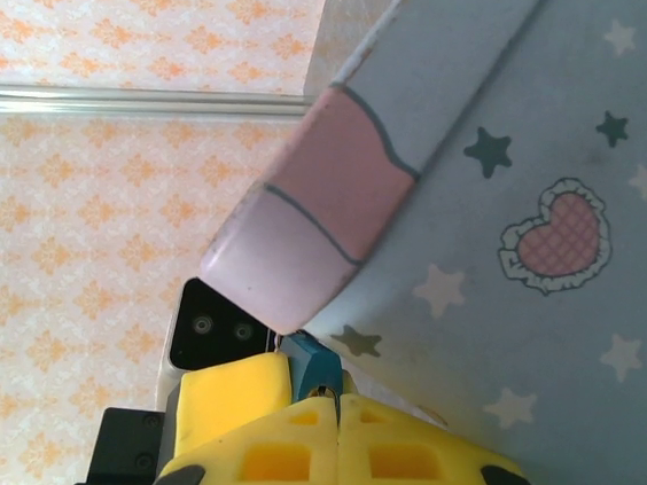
Q1. What's the camera's distance to the spot at <629, 448> (mm)?
A1. The depth is 69 mm.

Q2. Please determine how far apart the spot at <101, 110> and the spot at <629, 448> are. Use mm.
A2. Approximately 851 mm.

Q3. How far is the spot at <163, 235> to the spot at <54, 271> (mm)?
A3. roughly 166 mm

Q4. Compute the norm of the vector from the spot at <320, 194> to the spot at <130, 189>. Use mm.
A4. That's roughly 759 mm.

Q5. So is the spot at <320, 194> further from the camera than 30 mm, would you say?
A5. yes

Q6. Need depth of the spot at <130, 189> from the camera. Use mm.
A6. About 751 mm.

Q7. From this vantage point, how far off is the spot at <163, 235> (mm)?
A7. The camera is 740 mm from the spot at <163, 235>.

Q8. How do the spot at <78, 385> and the spot at <101, 110> compare, which is closer to the camera?
A8. Pretty sure it's the spot at <78, 385>.

